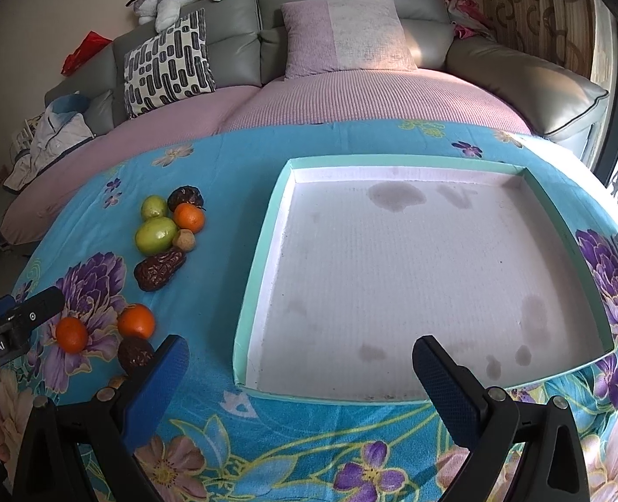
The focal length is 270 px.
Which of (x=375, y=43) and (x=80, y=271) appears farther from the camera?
(x=375, y=43)

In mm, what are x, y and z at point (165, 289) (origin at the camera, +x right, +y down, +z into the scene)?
(-134, 35, 223)

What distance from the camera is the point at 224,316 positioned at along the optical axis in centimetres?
19.7

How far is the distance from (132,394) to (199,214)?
0.23 metres

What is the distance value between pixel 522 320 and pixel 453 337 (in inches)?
2.63

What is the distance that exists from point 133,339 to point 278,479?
146 millimetres

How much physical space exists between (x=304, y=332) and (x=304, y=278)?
4.5cm

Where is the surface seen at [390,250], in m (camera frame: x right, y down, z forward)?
(0.069, -0.001, 0.217)

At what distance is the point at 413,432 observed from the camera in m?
0.12

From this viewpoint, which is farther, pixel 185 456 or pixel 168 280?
pixel 168 280

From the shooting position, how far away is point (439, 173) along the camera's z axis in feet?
0.86

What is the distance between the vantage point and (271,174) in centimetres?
32.3

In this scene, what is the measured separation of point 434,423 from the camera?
0.12 metres

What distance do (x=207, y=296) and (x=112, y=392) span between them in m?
0.16

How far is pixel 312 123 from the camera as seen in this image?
16.57 inches

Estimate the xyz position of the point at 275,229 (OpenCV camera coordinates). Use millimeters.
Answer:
(-29, -19, 234)

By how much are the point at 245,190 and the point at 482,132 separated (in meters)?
0.40

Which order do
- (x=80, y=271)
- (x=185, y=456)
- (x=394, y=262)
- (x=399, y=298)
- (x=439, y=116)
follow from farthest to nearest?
1. (x=439, y=116)
2. (x=80, y=271)
3. (x=394, y=262)
4. (x=399, y=298)
5. (x=185, y=456)

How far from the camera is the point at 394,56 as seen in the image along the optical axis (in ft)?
1.99

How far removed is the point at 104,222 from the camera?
1.065 ft

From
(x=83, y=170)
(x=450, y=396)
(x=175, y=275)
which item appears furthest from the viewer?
(x=83, y=170)

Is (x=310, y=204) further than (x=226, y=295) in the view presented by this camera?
Yes

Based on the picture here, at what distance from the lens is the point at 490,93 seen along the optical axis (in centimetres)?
49.9
